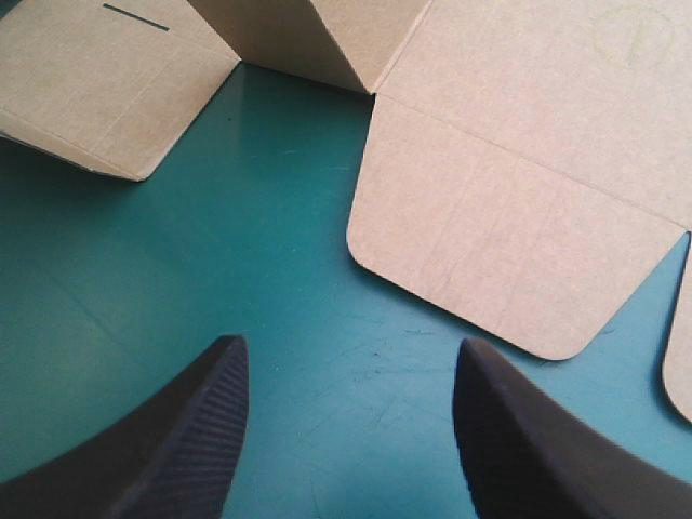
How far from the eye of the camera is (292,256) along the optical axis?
26.8 centimetres

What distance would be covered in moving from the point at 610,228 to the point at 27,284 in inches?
11.39

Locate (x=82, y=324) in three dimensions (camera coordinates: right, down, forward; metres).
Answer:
(-0.128, 0.044, 0.264)

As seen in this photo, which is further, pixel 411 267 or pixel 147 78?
pixel 147 78

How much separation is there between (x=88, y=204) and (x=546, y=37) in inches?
10.55

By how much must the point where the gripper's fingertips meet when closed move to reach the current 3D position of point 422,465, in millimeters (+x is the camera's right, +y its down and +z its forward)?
(31, 64, 102)

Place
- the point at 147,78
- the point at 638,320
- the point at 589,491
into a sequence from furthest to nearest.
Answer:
the point at 147,78 > the point at 638,320 > the point at 589,491

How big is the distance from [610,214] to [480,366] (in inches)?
7.37

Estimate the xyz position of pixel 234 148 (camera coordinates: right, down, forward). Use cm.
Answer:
(-6.2, -4.8, 30.0)

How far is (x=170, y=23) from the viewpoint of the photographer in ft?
1.119

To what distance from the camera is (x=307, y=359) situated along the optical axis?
246 millimetres

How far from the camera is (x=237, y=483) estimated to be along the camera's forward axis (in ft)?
0.750

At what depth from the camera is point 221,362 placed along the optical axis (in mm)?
102

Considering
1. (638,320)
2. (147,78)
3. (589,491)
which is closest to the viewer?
(589,491)

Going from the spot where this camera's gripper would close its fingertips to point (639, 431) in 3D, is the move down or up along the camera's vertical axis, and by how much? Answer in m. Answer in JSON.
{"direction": "down", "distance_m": 0.049}

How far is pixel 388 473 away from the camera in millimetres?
224

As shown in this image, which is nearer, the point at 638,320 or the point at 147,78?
the point at 638,320

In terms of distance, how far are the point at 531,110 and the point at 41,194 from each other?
269 millimetres

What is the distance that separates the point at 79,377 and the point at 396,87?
0.713ft

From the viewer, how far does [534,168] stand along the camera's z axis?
0.883ft

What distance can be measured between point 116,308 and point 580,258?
0.735ft

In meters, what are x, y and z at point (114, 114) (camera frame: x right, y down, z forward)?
(-0.134, -0.070, 0.314)

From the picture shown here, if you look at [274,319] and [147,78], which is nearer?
[274,319]

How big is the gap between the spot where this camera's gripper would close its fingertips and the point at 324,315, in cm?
13.2

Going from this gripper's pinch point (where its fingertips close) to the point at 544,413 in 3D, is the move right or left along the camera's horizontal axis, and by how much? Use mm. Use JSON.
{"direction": "right", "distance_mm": 31}

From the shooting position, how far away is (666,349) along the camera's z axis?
231 mm

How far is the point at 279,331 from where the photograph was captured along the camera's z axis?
25.3 centimetres
